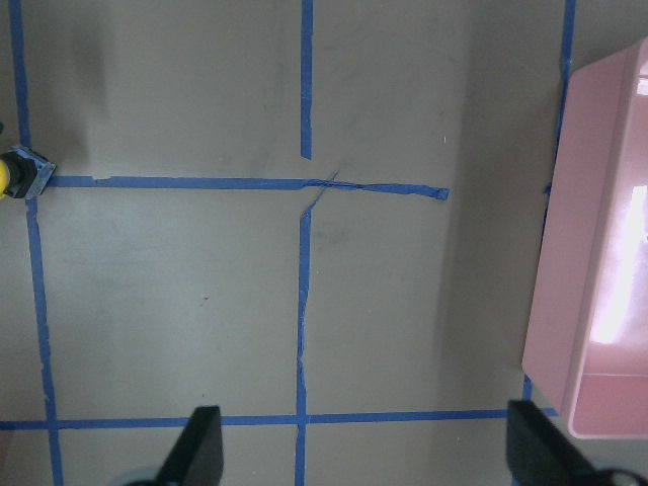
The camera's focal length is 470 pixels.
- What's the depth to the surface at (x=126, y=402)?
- 456 mm.
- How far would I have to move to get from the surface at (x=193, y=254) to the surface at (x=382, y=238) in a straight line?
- Close to 176 mm.
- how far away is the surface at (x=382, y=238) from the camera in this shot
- The depth is 444 mm.
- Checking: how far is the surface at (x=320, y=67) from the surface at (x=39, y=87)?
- Just about 239 mm.
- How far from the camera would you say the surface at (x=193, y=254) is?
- 434 mm or so.
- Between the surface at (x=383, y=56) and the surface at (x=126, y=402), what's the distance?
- approx 404 mm
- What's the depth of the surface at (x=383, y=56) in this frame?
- About 412 mm.
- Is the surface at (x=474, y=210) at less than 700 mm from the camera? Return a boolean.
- True
